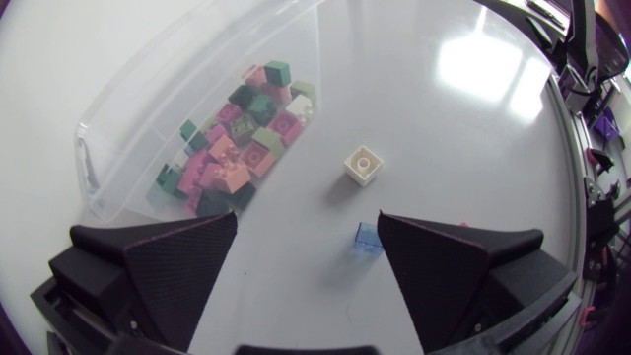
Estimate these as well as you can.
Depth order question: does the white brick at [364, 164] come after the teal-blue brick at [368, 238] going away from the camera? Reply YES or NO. YES
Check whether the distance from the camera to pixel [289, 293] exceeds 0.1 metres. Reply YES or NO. YES
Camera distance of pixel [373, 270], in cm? Maybe 19.9 centimetres.
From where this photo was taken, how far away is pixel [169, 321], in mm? Depth: 45 millimetres.
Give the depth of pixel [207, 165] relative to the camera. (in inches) Somewhere near 6.7 inches.
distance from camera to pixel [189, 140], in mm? It's roughly 136 millimetres from the lens.
